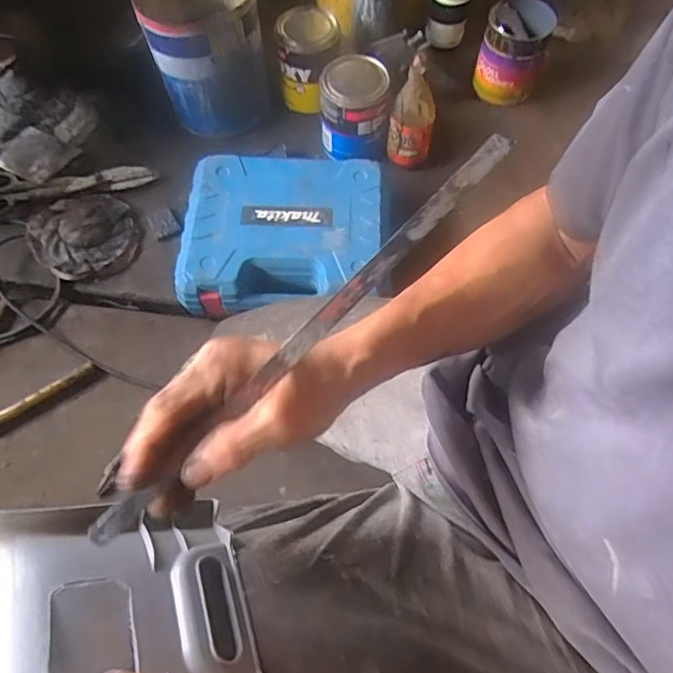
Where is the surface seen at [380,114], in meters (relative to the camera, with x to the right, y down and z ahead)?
(0.065, -0.325, 0.809)

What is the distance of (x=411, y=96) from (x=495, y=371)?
1.599ft

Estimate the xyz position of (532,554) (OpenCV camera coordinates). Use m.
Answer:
(0.121, 0.134, 0.342)

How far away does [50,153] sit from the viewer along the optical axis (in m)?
0.86

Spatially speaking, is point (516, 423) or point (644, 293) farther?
point (516, 423)

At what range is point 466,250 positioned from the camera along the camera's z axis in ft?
1.26

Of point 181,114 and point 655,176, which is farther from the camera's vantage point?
point 181,114

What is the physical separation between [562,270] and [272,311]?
1.045ft

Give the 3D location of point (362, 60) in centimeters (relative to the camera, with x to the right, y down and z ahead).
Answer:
(3.7, -39.9, 79.9)

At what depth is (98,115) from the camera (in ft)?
2.94

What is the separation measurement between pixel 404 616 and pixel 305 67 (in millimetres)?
775

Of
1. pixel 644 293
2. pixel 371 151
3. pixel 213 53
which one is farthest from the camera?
pixel 371 151

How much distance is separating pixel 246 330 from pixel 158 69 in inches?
18.53

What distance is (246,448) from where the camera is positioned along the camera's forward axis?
0.28m

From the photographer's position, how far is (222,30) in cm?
74.8

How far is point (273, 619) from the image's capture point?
31.5cm

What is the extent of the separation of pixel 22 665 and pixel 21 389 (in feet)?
1.71

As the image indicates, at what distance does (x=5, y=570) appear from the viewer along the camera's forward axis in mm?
285

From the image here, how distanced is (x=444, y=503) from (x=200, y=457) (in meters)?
0.20

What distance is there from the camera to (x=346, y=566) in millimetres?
347

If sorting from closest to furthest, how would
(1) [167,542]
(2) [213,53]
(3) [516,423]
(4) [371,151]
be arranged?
(1) [167,542]
(3) [516,423]
(2) [213,53]
(4) [371,151]

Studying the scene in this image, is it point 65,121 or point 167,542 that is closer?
point 167,542

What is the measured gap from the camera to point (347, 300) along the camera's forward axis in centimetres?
29.2
